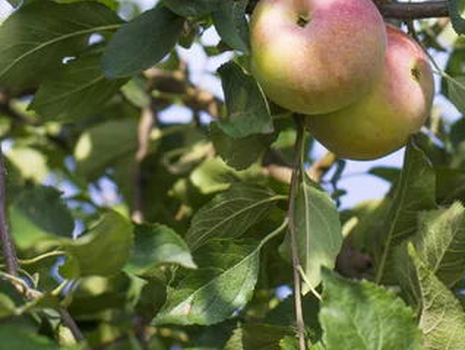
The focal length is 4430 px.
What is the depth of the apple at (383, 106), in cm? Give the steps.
Edge pixels: (423, 50), (334, 155)
Actual span ~ 6.8 cm
Span in the image = sqrt((423 - 334)**2 + (155 - 50)**2) = 138 px
Depth = focal length * actual span / span in the image = 4430 * 6.8 / 138 = 218.3 cm
